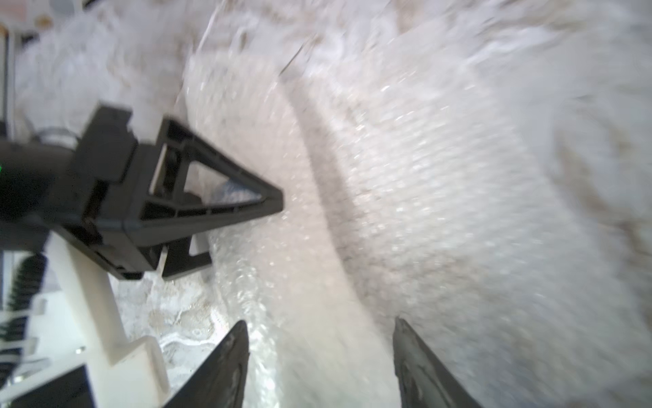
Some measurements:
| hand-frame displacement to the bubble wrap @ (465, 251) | 11.0 cm right, 2.2 cm down, 8.1 cm forward. |
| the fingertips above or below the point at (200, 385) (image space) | Above. |
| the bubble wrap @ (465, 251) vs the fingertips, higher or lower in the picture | Higher. |
